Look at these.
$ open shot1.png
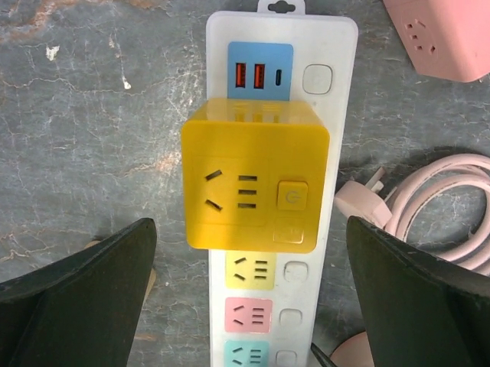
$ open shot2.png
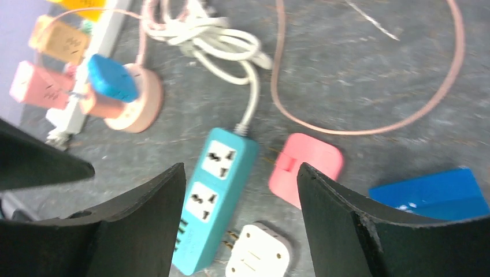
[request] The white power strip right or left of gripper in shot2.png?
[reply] left
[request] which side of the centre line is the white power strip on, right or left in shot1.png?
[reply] right
